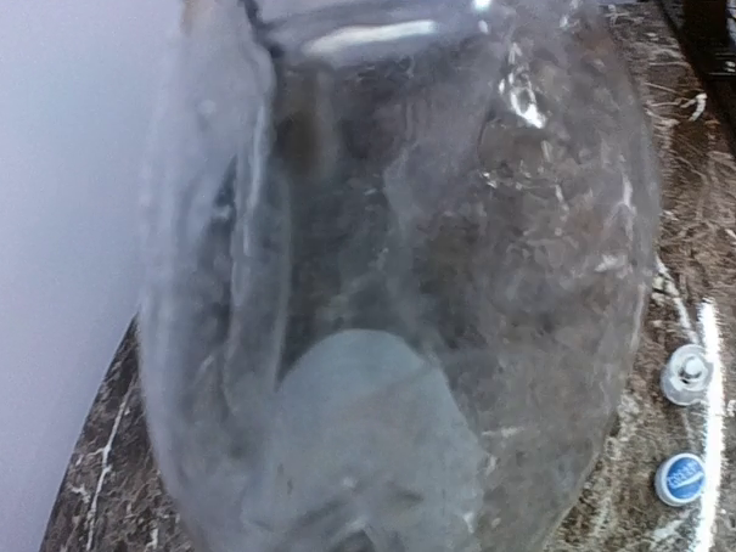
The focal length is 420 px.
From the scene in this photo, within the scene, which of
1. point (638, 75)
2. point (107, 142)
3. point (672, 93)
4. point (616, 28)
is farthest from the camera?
point (107, 142)

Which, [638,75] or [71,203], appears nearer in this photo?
[638,75]

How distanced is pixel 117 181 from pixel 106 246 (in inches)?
3.85

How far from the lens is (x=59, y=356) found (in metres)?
0.450

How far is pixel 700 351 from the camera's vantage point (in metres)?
0.202

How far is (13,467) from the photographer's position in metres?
0.370

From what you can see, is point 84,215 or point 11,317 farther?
point 84,215

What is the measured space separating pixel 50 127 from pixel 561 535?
2.139ft

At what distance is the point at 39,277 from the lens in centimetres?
43.0

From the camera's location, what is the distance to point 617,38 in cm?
42.0

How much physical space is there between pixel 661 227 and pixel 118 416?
587 millimetres

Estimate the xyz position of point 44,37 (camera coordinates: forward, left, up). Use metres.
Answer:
(0.397, 0.454, 0.341)

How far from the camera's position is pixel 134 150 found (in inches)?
21.73

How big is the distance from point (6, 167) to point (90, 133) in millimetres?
138

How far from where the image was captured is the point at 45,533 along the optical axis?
36.3cm

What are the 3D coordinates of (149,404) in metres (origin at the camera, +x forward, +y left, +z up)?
(0.407, 0.243, -0.144)

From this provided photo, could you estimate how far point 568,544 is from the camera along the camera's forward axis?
78 mm

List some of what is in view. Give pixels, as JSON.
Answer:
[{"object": "bottle", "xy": [397, 287]}]
